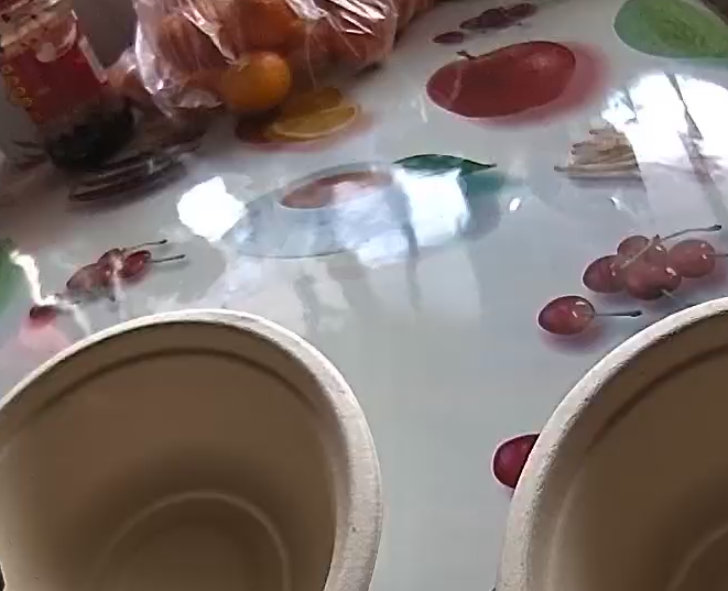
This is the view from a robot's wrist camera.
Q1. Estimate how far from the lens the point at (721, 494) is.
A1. 147 millimetres

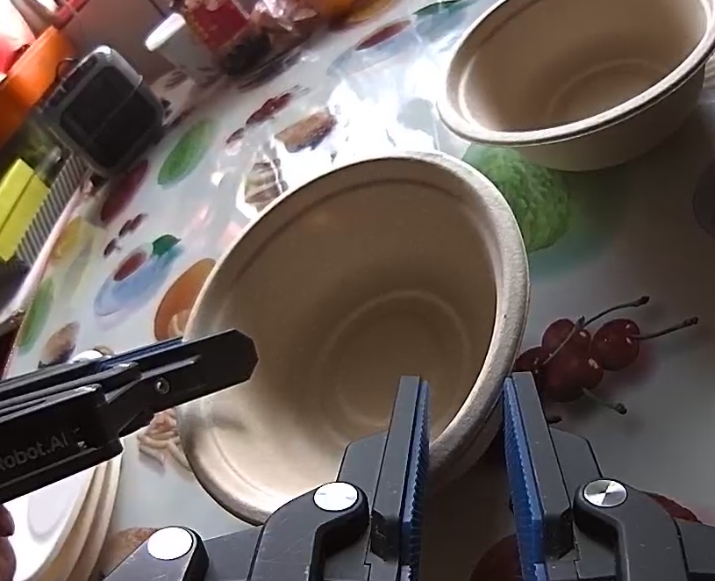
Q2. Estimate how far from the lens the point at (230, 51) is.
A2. 542 millimetres

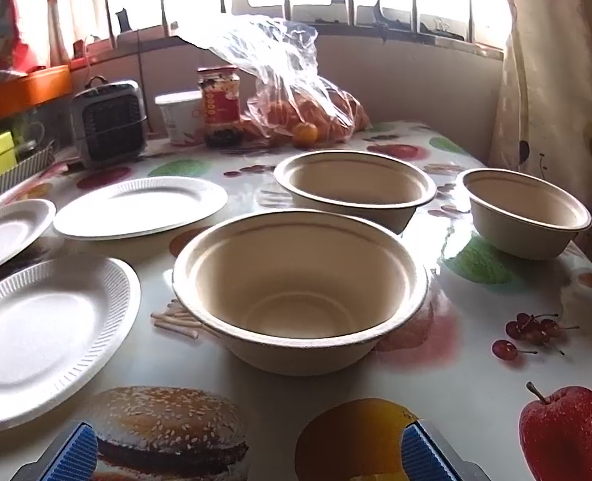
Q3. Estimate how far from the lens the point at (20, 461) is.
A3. 119 millimetres

